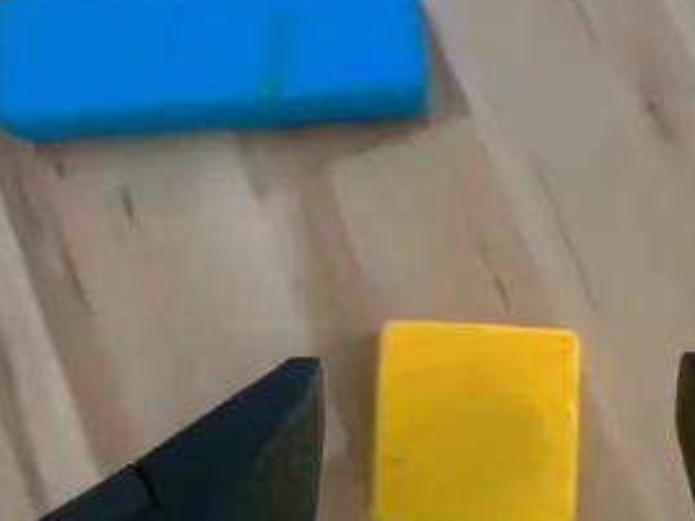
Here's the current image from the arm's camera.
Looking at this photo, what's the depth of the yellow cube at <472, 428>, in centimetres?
about 13.9 centimetres
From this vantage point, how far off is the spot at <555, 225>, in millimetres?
about 158 millimetres
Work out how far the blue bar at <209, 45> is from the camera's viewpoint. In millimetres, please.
about 153 millimetres
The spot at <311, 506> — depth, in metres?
about 0.101 metres
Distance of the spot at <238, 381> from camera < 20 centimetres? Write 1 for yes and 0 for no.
1
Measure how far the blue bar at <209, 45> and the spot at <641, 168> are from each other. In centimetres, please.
about 8.4 centimetres
